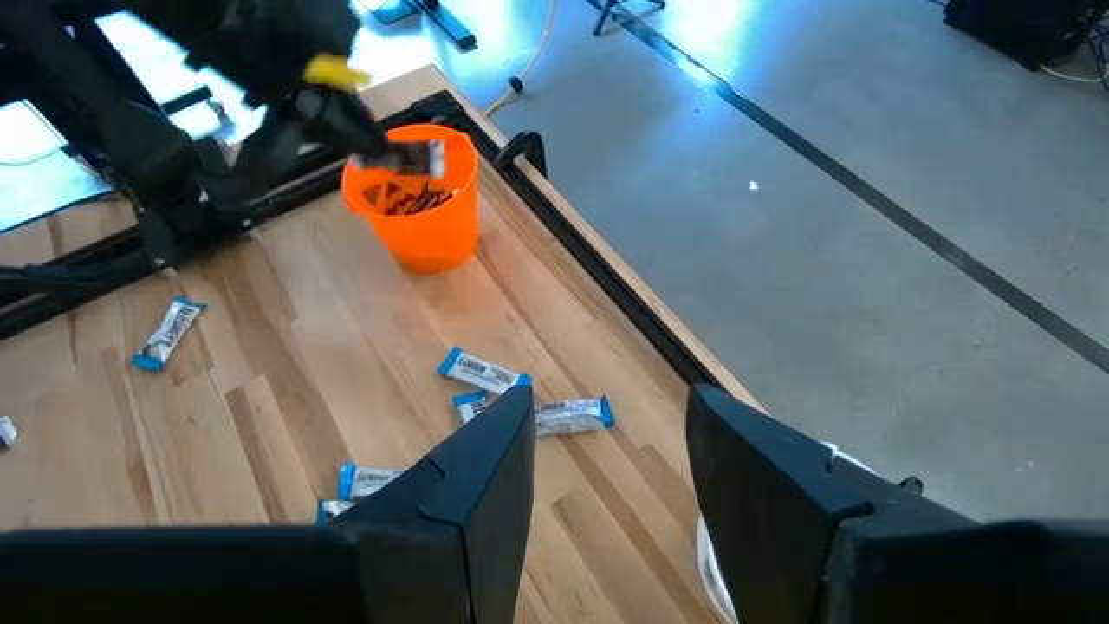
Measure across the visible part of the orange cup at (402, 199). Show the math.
Real span ≈ 14.1 cm
Edge pixels: (343, 199), (475, 199)
Apparent span = 475 - 343 = 132 px
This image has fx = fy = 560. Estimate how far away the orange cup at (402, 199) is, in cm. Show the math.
Distance = focal length * real span / apparent span = 560 * 14.1 / 132 = 59.8 cm
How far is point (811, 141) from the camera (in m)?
2.048
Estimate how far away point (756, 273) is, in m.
1.730
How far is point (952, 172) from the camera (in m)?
1.932
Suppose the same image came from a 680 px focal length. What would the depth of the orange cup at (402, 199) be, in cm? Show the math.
Distance = focal length * real span / apparent span = 680 * 14.1 / 132 = 72.6 cm
